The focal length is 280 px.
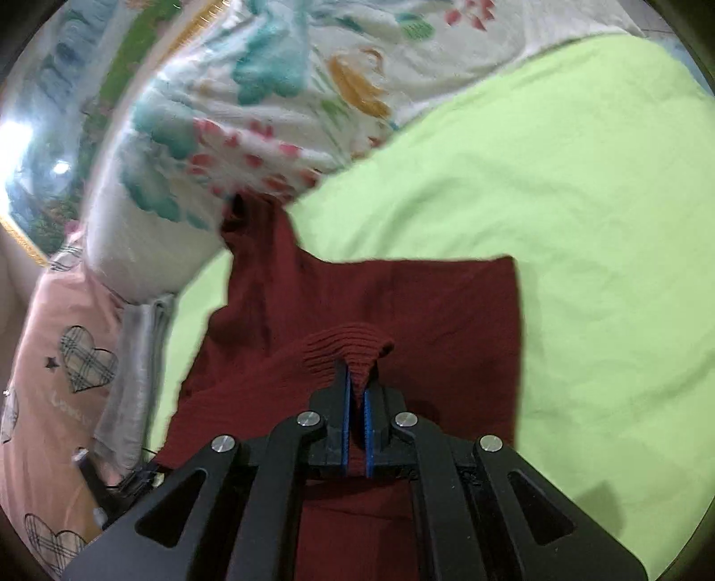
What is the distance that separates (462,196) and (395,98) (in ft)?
0.71

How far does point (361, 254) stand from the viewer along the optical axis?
0.28 meters

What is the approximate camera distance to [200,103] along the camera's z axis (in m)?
0.31

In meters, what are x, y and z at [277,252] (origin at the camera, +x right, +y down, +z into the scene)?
(-0.106, -0.057, 0.358)

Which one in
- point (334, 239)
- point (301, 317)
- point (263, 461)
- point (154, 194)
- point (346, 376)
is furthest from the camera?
point (154, 194)

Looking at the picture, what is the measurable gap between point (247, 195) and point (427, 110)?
11.43 inches

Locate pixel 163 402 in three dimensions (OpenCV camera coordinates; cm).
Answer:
(-39.8, 22.0, 43.8)

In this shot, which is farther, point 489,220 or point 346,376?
point 489,220

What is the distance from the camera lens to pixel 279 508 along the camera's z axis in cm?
4.5

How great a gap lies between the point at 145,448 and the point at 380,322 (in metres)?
0.61

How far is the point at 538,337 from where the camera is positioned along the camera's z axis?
0.14 meters

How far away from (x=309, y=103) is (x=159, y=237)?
40.9 centimetres

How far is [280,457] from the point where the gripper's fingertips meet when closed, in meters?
0.07

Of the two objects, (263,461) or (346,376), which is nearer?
(263,461)

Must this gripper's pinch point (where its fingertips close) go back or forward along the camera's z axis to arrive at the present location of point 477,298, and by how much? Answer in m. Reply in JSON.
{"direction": "forward", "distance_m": 0.036}

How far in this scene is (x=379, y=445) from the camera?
0.231ft

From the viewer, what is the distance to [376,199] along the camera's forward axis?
0.30 m

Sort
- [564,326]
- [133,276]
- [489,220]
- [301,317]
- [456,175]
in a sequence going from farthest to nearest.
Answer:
[133,276]
[301,317]
[456,175]
[489,220]
[564,326]

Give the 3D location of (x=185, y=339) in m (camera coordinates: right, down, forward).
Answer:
(-0.340, 0.089, 0.471)

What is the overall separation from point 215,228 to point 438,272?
0.45 meters

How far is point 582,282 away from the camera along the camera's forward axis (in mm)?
128

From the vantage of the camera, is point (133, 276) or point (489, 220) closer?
point (489, 220)

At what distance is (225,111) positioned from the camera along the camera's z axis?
12.71 inches

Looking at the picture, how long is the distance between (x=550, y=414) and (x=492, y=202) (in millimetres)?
167

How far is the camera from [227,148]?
361 millimetres

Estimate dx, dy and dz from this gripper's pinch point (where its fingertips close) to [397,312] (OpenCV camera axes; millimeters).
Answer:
(29, -24, 81)

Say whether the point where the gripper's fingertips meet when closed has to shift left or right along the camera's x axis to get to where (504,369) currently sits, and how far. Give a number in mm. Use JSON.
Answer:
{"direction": "right", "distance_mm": 81}
